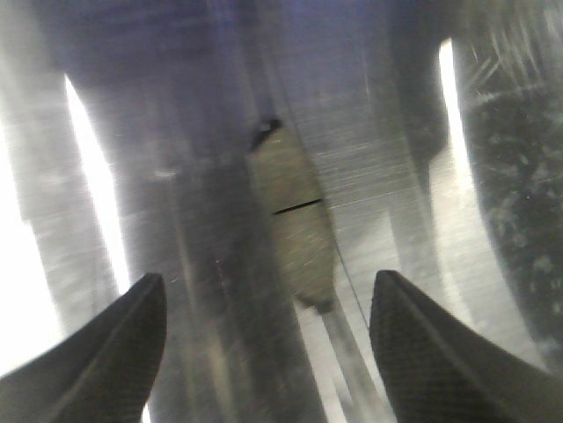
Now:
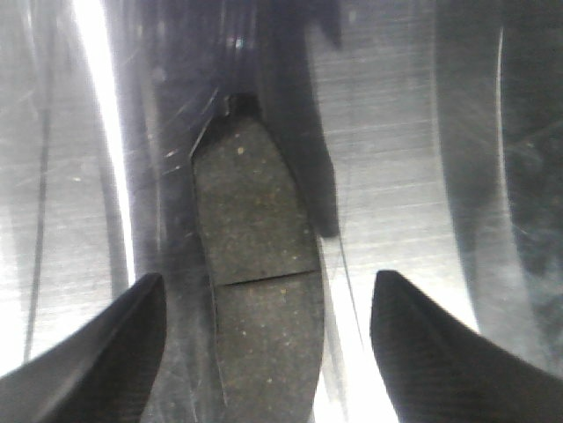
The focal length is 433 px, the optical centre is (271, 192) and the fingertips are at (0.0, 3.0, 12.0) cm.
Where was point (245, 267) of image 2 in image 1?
[284, 201]
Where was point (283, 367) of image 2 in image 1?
[313, 254]
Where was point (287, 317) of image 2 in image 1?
[310, 225]
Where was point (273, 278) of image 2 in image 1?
[300, 205]
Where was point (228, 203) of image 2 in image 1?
[272, 167]
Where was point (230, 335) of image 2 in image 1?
[281, 239]
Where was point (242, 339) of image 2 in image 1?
[288, 241]
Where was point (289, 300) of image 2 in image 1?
[311, 215]
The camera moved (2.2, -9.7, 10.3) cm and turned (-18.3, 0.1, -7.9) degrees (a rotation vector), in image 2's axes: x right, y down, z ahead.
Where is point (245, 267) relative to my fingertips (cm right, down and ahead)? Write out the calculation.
Same point in image 1: (284, 201)
Lens distortion: small
Without the rotation = (284, 201) rotated by (18.3, -0.1, 7.9) degrees = (292, 61)
Disparity in y = 61 − 267 = -206 px
Pixels from centre = 61 − 192 = -131 px
Depth = (focal length × move down − pixels from centre × move ahead) / disparity = (433 × (-9.7) − (-131) × 10.3) / (-206) = (-4200.1 − (-1349.3)) / (-206) = -2850.8 / (-206) = 13.8 cm
Right of the camera = (x − centre x) × depth / focal length = (245 − 271) × 13.8 / 433 = -0.8 cm
Down from the camera = (y − centre y) × depth / focal length = (267 − 192) × 13.8 / 433 = 2.4 cm
Offset = (right, down, depth) − fingertips = (-0.8, 2.4, 13.8) − (0.0, 3.0, 12.0) = (-0.8, -0.6, 1.8) cm
Between the fingers? no
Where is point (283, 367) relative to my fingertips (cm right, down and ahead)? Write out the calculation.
Same point in image 1: (313, 254)
Lens distortion: small
Without the rotation = (313, 254) rotated by (18.3, -0.1, 7.9) degrees = (313, 120)
Disparity in y = 120 − 367 = -247 px
Pixels from centre = 120 − 192 = -72 px
Depth = (focal length × move down − pixels from centre × move ahead) / disparity = (433 × (-9.7) − (-72) × 10.3) / (-247) = (-4200.1 − (-741.6)) / (-247) = -3458.5 / (-247) = 14.0 cm
Right of the camera = (x − centre x) × depth / focal length = (283 − 271) × 14.0 / 433 = 0.4 cm
Down from the camera = (y − centre y) × depth / focal length = (367 − 192) × 14.0 / 433 = 5.7 cm
Offset = (right, down, depth) − fingertips = (0.4, 5.7, 14.0) − (0.0, 3.0, 12.0) = (0.4, 2.7, 2.0) cm
Between the fingers? no
